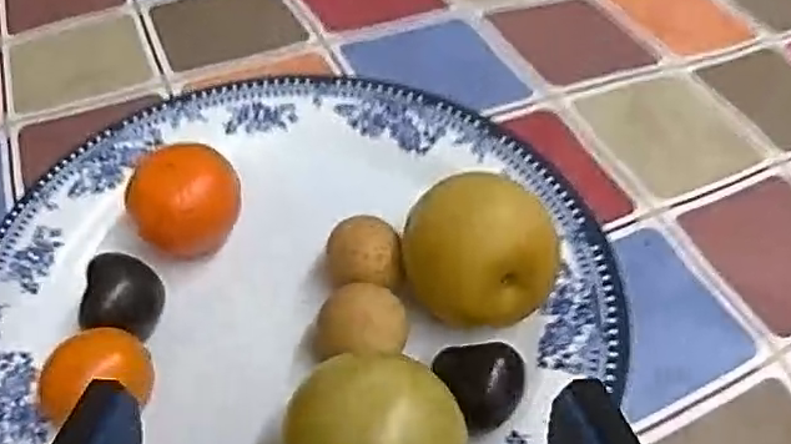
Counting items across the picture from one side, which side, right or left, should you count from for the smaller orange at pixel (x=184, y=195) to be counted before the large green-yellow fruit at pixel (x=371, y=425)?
left

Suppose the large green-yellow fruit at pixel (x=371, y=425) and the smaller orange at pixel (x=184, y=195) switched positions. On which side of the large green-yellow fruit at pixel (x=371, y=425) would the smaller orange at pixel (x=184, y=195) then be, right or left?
right

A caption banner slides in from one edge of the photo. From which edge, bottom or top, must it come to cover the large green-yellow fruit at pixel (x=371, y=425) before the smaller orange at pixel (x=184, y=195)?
bottom

